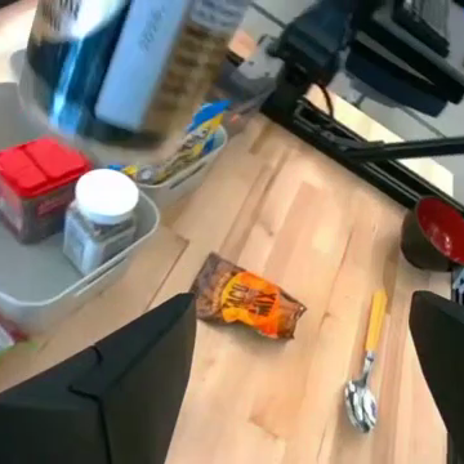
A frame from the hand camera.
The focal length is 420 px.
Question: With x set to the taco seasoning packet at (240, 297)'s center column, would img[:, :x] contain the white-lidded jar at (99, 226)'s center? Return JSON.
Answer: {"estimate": "yes"}

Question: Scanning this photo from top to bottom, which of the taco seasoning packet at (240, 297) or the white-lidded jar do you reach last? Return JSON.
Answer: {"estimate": "the taco seasoning packet"}

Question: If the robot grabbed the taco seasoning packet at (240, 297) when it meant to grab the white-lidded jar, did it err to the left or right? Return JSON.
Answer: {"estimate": "right"}

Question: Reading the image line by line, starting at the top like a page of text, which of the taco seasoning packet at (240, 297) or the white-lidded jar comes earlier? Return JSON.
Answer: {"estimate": "the white-lidded jar"}

